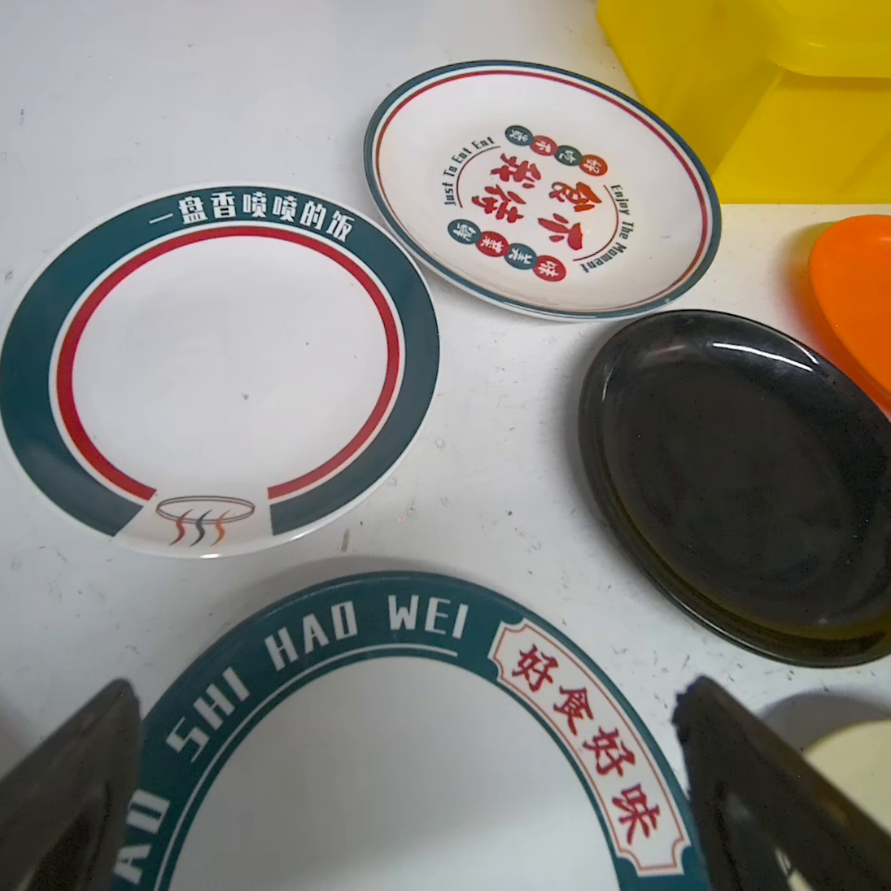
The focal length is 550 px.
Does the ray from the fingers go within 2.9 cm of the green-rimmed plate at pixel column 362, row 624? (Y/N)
N
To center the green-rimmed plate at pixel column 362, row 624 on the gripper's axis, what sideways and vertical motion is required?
left: 1.3 cm and down: 6.3 cm
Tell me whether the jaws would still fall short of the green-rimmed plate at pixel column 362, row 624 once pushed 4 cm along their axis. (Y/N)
Y
